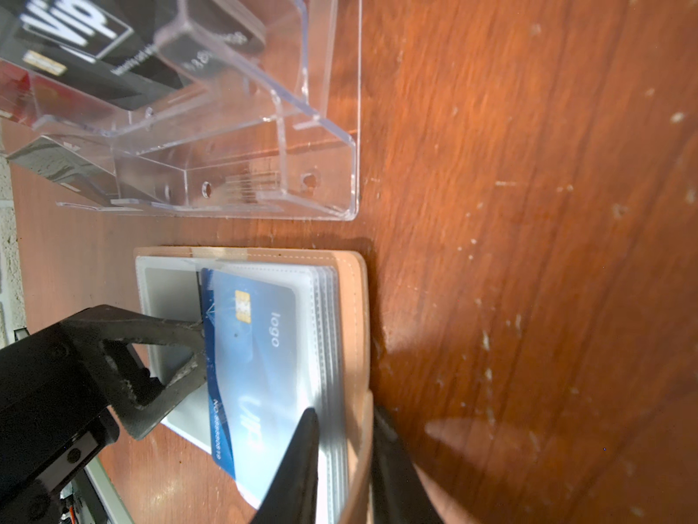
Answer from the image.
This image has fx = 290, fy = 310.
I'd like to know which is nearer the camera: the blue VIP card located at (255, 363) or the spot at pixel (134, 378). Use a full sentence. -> The blue VIP card located at (255, 363) and the spot at pixel (134, 378) differ in depth, and the closer of them is the blue VIP card located at (255, 363).
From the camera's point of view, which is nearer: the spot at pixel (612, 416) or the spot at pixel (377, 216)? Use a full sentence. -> For the spot at pixel (612, 416) versus the spot at pixel (377, 216), closer to the camera is the spot at pixel (612, 416).
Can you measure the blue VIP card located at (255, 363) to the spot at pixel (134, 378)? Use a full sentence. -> The real-world distance between the blue VIP card located at (255, 363) and the spot at pixel (134, 378) is approximately 8.5 cm.
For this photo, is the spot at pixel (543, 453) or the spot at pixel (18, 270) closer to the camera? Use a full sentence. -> Checking the spot at pixel (543, 453) against the spot at pixel (18, 270), the one with less depth is the spot at pixel (543, 453).
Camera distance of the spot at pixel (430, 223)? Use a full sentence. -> From the lens, the spot at pixel (430, 223) is about 8.2 cm away.
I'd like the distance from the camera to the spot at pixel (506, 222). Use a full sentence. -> From where the picture was taken, the spot at pixel (506, 222) is about 7.2 cm away.
